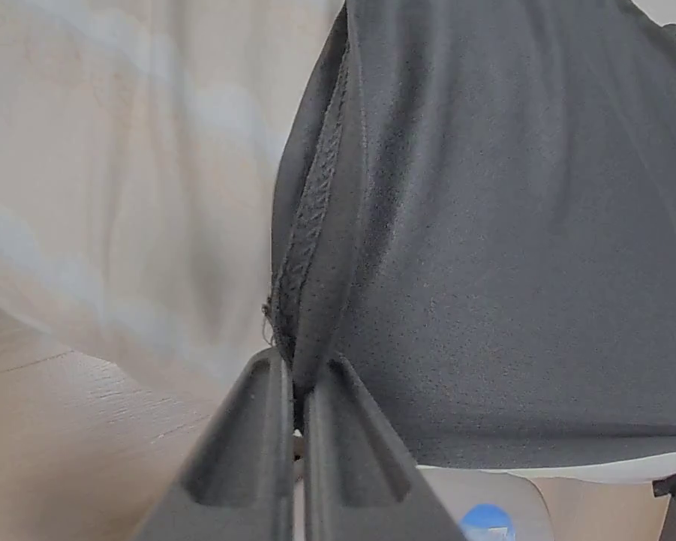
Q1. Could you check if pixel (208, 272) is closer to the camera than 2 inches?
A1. no

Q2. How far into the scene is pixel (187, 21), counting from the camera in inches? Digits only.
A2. 4.4

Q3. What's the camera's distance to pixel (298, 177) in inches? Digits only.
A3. 4.9

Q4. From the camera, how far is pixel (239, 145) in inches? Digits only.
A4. 4.7

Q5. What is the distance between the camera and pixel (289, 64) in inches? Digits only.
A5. 5.1

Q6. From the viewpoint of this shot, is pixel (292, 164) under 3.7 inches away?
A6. no

